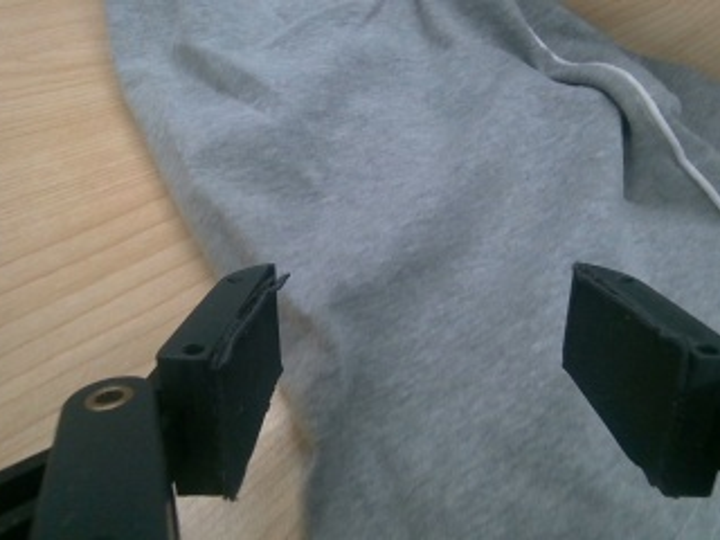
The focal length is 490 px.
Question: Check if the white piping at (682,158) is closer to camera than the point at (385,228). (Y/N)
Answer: N

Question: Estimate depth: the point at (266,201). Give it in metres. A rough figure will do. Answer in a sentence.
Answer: The point at (266,201) sits 0.17 metres from the camera.

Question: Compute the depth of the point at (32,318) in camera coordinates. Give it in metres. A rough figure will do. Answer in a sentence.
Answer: Seen from the camera, the point at (32,318) lies at a depth of 0.15 metres.

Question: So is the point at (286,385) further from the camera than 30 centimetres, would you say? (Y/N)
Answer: N

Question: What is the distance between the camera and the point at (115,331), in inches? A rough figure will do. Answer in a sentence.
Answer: In this image, the depth of the point at (115,331) is roughly 6 inches.

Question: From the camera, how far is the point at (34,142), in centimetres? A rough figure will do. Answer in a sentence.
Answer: The point at (34,142) sits 18 centimetres from the camera.

